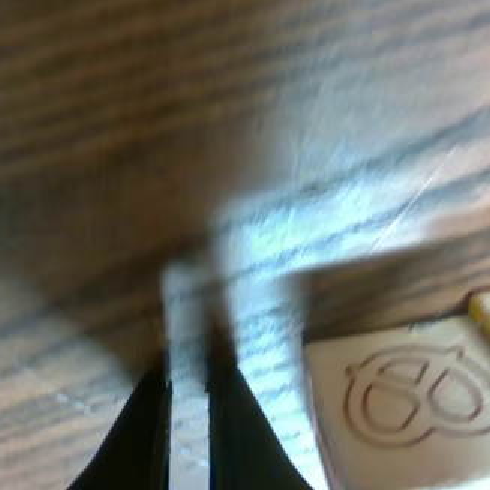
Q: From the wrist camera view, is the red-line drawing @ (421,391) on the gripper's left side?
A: no
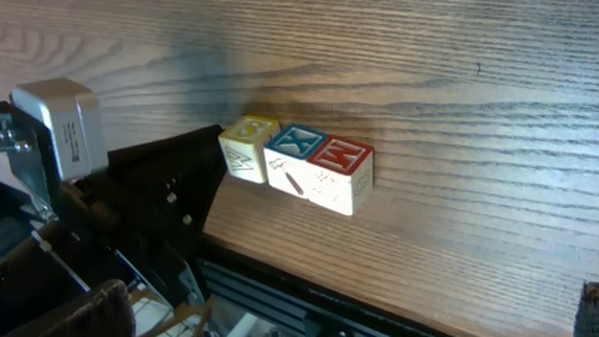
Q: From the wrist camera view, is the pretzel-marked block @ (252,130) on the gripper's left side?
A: yes
